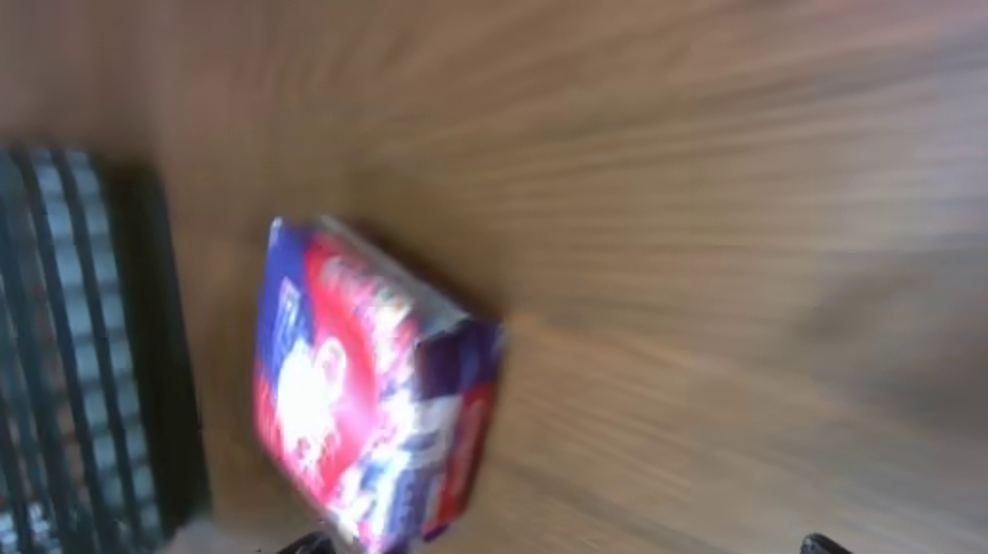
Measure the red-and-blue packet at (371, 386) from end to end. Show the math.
Physical span ≈ 13.6 cm
Edges: (348, 540), (391, 257)
Apparent span = √((391 − 348)² + (540 − 257)²) = 286 px
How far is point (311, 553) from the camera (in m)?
0.087
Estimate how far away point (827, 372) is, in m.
0.195
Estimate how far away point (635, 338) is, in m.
0.239
